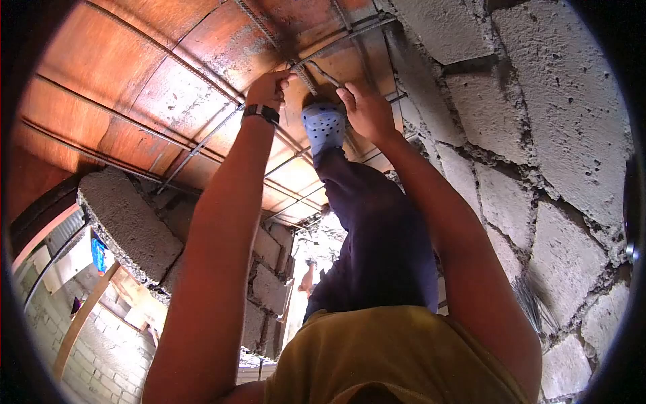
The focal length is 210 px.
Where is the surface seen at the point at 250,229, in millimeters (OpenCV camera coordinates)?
(-102, 32, 275)

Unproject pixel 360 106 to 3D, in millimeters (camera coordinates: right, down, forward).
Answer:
(68, -187, 352)

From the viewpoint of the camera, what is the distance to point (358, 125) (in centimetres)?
37.4

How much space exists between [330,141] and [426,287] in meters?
0.48

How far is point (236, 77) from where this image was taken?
384 millimetres

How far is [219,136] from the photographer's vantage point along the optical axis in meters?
0.52

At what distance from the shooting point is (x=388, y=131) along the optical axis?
0.36 m

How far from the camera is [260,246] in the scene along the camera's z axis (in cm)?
90.9

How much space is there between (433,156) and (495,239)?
381 mm

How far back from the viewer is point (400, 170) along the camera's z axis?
1.112 ft

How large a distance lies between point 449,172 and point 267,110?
60.0 centimetres

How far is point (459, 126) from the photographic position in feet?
1.26

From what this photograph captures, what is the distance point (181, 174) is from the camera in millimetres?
570

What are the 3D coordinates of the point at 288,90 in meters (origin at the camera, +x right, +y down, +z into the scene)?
(-0.094, -0.310, 0.488)

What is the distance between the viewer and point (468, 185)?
0.51 meters
